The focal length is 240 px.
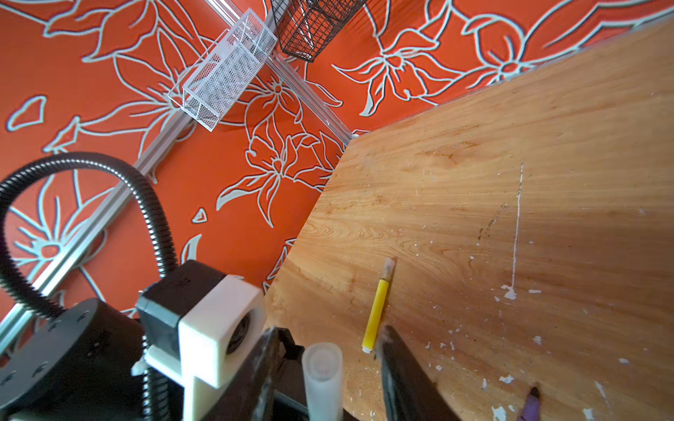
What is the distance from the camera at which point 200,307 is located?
0.329 ft

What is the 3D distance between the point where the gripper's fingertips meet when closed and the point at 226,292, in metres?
0.050

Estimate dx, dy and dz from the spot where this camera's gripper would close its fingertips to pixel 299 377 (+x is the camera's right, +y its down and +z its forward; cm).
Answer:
(-1.8, 5.2, 5.4)

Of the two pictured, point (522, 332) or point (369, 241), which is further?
point (369, 241)

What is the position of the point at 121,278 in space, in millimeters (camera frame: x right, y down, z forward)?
(-484, 164, 551)

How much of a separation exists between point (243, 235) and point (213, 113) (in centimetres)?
31.9

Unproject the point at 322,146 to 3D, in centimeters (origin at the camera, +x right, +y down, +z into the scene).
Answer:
(-2.5, -19.0, 83.4)

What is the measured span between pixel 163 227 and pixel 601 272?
0.350 meters

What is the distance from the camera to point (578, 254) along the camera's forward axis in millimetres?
229

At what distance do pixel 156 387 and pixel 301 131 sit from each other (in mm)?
744

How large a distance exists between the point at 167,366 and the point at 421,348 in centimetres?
27.8

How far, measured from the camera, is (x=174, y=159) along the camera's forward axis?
605mm

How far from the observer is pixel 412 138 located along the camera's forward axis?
55.6cm

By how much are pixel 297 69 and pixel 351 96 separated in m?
0.191

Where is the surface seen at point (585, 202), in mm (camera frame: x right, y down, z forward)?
(269, -1, 247)

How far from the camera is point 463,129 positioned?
0.441 metres

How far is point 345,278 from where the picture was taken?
0.464 m

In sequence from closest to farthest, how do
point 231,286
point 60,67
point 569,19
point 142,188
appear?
1. point 231,286
2. point 142,188
3. point 569,19
4. point 60,67

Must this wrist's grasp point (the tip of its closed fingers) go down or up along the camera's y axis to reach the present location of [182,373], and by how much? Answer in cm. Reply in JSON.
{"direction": "down", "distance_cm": 2.1}

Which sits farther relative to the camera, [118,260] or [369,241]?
[118,260]

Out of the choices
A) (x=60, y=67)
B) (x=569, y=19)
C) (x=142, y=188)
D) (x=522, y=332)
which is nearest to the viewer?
(x=142, y=188)

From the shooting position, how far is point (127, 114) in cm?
55.9

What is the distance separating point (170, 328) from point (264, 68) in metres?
0.782

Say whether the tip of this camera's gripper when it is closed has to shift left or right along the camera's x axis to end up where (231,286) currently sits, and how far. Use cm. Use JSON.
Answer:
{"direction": "left", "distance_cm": 4.5}

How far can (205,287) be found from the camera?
0.359ft

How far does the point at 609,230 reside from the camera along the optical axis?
22.2cm

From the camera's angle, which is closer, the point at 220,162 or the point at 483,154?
the point at 483,154
